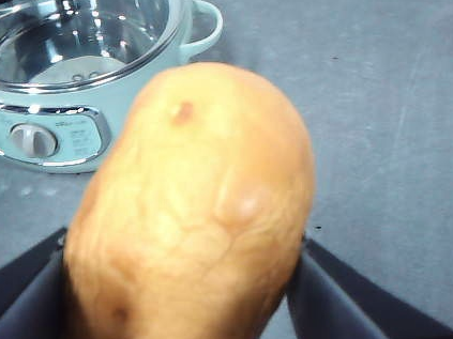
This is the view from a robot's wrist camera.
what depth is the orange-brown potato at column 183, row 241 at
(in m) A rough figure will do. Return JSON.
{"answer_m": 0.09}
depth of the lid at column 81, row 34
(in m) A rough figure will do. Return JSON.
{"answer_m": 0.56}
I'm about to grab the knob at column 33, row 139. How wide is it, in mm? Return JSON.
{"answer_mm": 38}
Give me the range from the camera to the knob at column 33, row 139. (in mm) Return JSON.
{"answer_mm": 411}
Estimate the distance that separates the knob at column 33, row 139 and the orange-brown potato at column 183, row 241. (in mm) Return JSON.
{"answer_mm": 346}
